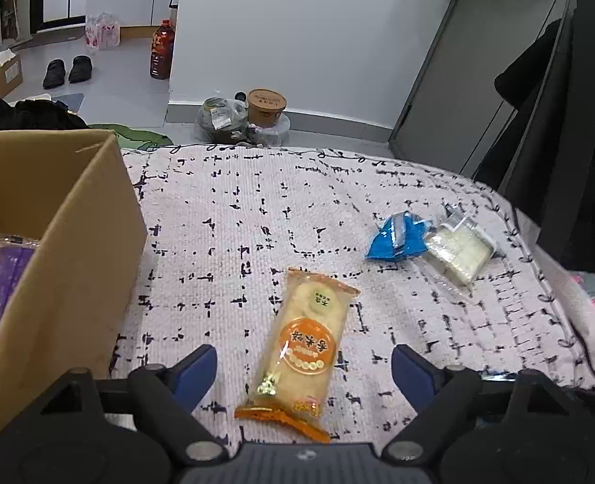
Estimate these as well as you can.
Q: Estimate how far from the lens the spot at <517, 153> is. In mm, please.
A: 383 millimetres
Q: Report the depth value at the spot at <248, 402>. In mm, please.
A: 177 millimetres
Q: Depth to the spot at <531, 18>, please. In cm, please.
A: 67.3 centimetres
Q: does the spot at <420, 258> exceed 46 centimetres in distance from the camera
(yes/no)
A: no
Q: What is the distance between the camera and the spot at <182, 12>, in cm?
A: 94.5 centimetres
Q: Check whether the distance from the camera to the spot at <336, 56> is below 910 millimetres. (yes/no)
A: no
